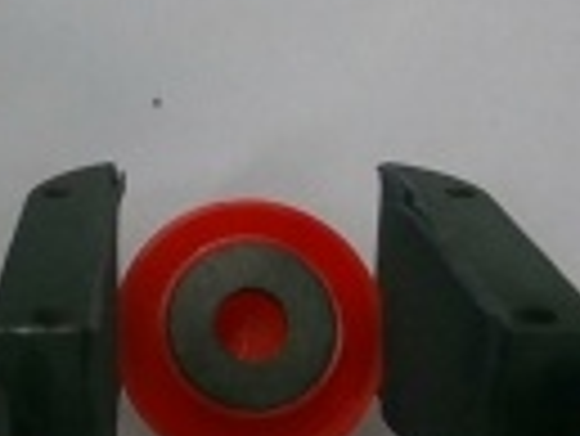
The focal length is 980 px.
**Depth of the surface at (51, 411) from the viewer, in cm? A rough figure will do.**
7 cm

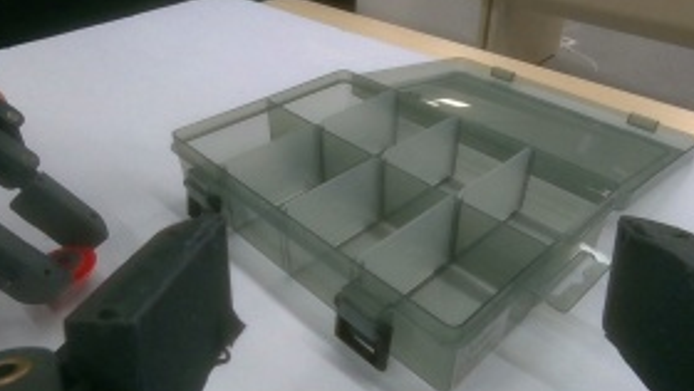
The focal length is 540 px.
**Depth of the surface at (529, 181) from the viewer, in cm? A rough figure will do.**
29 cm

